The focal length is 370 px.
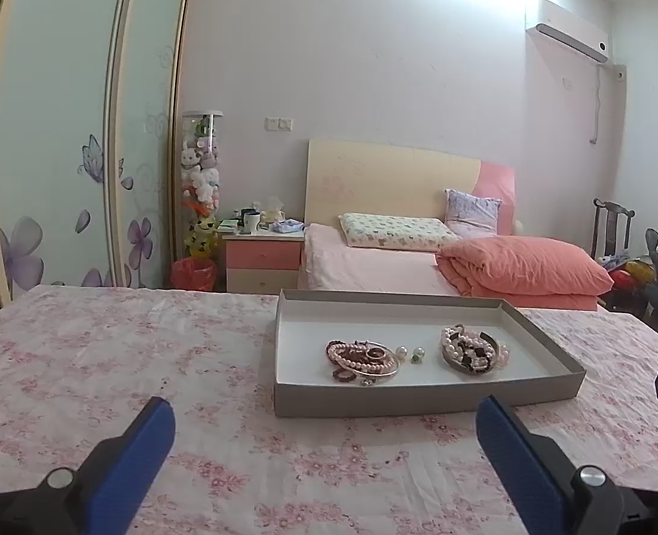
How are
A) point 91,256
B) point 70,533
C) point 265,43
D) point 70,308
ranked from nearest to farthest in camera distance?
point 70,533 → point 70,308 → point 91,256 → point 265,43

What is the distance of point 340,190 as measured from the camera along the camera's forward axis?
2.318 meters

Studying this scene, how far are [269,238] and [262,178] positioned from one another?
49.6 cm

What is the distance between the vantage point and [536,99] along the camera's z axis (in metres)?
2.311

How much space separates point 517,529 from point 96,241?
1626 mm

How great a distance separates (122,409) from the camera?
26.6 cm

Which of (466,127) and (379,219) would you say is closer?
(379,219)

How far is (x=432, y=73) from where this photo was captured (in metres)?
2.214

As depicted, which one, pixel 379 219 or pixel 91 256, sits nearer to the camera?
pixel 91 256

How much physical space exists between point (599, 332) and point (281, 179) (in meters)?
2.107

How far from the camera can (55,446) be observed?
0.669ft

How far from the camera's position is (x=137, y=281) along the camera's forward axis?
1.754 m

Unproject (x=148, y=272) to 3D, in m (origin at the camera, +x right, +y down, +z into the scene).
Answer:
(-1.026, 0.012, 1.915)

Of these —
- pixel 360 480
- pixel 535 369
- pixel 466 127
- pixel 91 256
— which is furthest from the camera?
pixel 466 127

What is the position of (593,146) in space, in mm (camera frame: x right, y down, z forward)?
(2275, -1104, 2457)

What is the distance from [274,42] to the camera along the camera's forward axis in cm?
205.8

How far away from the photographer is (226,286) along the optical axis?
7.015 feet

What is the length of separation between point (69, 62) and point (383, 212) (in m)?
1.982

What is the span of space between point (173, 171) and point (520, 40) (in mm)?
2735

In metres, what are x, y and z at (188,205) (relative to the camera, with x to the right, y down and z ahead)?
(-0.853, -0.387, 2.112)

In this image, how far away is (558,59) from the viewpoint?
221.2 cm

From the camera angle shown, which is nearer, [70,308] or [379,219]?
[70,308]

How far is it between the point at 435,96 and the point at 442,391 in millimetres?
2442
